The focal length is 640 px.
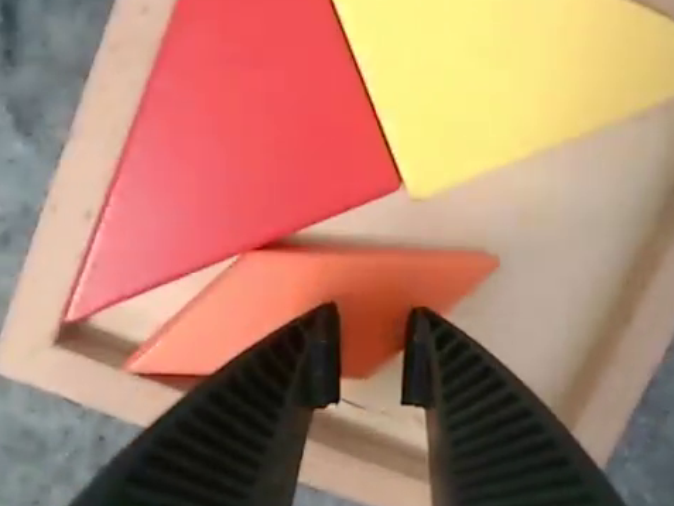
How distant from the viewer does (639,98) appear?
117 millimetres

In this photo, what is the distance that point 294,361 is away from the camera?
0.362 feet

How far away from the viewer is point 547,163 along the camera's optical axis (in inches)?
4.93

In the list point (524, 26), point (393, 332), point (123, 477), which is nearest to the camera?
point (123, 477)

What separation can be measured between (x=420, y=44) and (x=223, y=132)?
0.040 m

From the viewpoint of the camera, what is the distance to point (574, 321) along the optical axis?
0.131 meters

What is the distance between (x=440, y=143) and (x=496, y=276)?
31 mm

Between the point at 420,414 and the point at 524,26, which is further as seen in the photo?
the point at 420,414

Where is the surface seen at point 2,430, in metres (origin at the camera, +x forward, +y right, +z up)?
(0.145, -0.072, -0.038)

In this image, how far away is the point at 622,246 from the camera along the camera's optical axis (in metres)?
0.127

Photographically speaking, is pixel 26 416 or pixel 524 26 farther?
pixel 26 416

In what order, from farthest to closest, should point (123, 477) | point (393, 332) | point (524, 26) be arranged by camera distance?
point (393, 332), point (524, 26), point (123, 477)

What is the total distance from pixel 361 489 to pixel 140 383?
0.050 meters

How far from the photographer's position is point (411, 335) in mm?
118

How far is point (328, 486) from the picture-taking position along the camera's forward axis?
0.136m

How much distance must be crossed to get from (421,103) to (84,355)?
82mm

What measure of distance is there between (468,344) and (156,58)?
0.076 metres

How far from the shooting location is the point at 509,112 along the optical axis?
0.117m

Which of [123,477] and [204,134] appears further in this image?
[204,134]

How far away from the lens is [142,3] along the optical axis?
114 mm

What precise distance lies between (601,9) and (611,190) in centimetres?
3.5

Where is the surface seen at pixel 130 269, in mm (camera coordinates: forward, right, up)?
(127, -40, -3)

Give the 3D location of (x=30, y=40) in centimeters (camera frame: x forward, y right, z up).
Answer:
(12.5, -5.9, 4.1)
